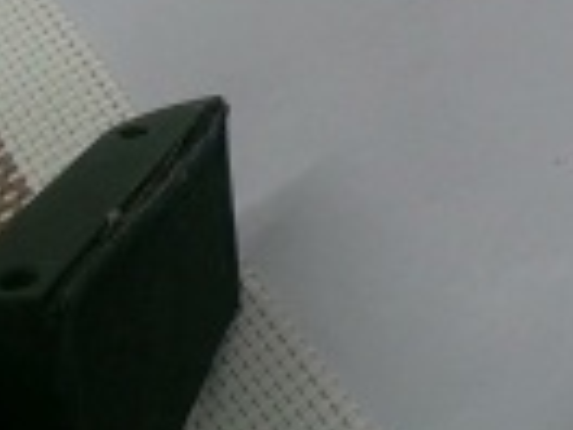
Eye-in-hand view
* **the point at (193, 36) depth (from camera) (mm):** 122
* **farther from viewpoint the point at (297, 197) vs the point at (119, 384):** point at (297, 197)
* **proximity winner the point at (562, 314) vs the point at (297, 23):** point at (562, 314)
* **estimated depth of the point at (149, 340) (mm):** 78
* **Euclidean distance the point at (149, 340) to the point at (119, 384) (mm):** 5
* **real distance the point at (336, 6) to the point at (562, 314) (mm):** 49
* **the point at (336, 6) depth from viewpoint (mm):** 120
